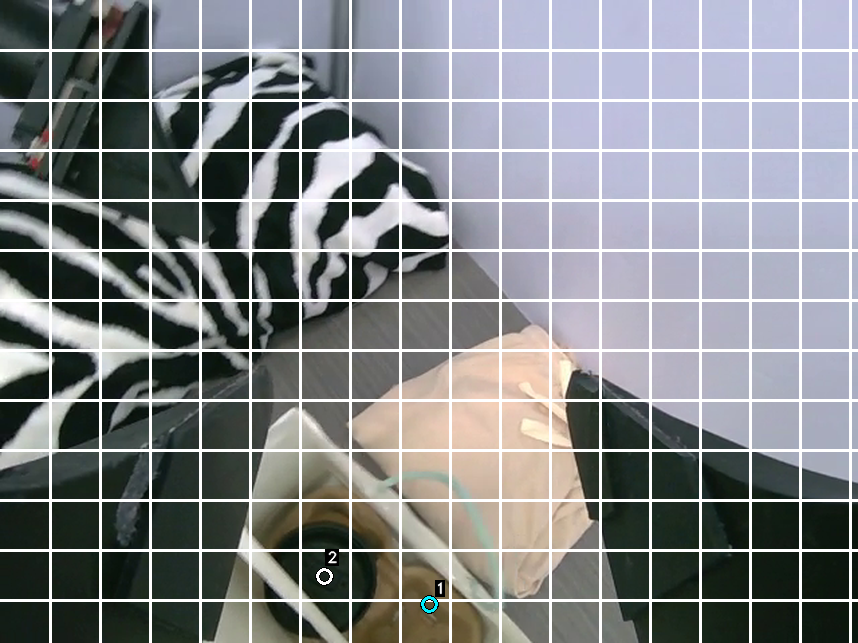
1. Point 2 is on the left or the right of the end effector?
Left.
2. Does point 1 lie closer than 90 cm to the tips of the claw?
Yep.
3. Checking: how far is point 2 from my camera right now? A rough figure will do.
41 cm.
